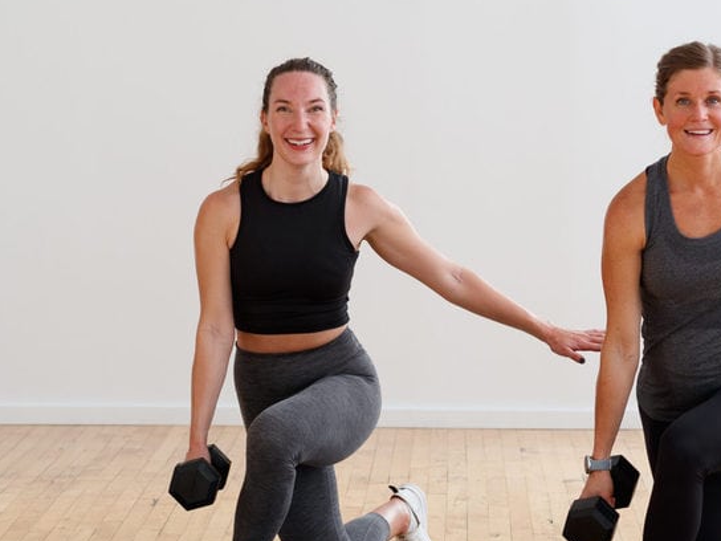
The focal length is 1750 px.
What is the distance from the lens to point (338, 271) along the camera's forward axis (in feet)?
13.2

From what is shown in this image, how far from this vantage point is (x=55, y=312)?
661 cm

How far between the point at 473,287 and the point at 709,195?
662mm

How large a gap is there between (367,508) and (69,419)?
1.76 metres

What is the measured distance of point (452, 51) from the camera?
638 centimetres

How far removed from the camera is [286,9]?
641 centimetres

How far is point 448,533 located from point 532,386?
1673 millimetres

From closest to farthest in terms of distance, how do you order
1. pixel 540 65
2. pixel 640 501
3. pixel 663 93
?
1. pixel 663 93
2. pixel 640 501
3. pixel 540 65

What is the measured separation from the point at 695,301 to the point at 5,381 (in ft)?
12.0

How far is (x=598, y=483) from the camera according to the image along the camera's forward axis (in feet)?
11.6

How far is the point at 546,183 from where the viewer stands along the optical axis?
21.0ft

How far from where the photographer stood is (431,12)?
6371mm

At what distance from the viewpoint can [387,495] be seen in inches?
212

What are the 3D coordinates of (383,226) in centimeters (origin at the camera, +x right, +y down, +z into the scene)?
(5, -10, 406)

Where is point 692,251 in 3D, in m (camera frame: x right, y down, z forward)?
(0.68, -0.04, 3.57)

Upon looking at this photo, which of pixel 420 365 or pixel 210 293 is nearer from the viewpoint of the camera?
pixel 210 293

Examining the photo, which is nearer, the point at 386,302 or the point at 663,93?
the point at 663,93

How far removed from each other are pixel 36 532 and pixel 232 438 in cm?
152

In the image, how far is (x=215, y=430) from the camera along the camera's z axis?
21.7 ft

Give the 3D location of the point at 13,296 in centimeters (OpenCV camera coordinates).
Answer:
(-128, 10, 662)

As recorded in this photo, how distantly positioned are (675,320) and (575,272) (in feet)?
9.24

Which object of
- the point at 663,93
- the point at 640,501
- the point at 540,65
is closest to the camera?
the point at 663,93

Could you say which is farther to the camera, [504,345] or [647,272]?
[504,345]
